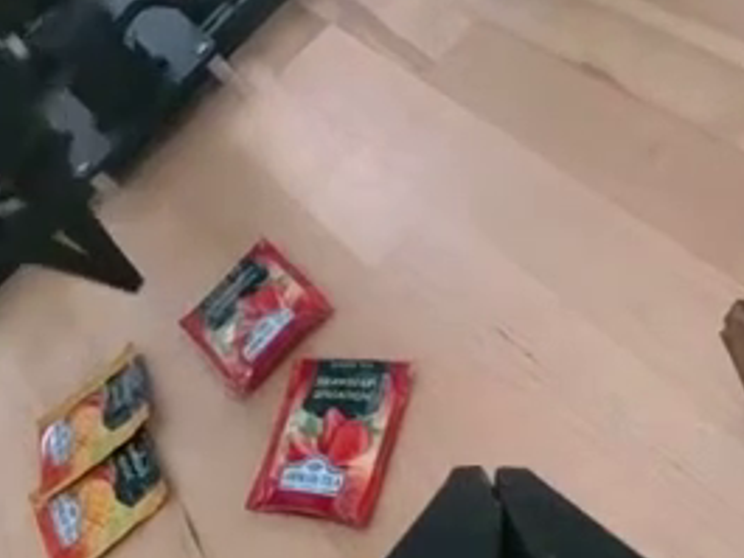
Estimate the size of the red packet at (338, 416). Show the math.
True size ≈ 7.4 cm
Endpoints: (308, 514), (356, 359)
Size in the image = √((356 − 308)² + (514 − 359)²) = 162 px
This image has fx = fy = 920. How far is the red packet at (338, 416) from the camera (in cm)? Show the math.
Depth = focal length × true size / size in the image = 920 × 7.4 / 162 = 42.0 cm
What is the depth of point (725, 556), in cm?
30.2
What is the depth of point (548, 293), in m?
0.390
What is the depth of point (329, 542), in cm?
38.2
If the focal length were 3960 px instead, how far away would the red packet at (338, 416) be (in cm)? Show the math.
Depth = focal length × true size / size in the image = 3960 × 7.4 / 162 = 180.9 cm
